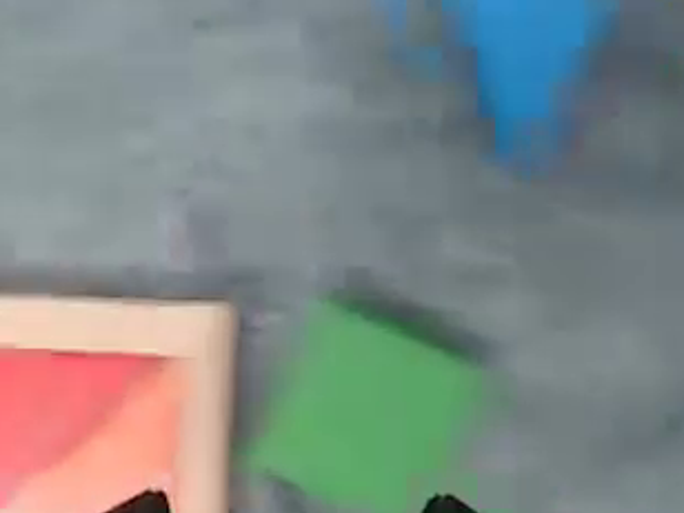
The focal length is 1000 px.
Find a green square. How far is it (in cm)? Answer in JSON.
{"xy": [374, 409], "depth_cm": 18.5}
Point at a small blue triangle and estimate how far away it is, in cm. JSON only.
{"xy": [522, 5], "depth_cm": 17.3}
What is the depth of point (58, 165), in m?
0.19
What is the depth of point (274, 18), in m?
0.19
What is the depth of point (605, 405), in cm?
19.0
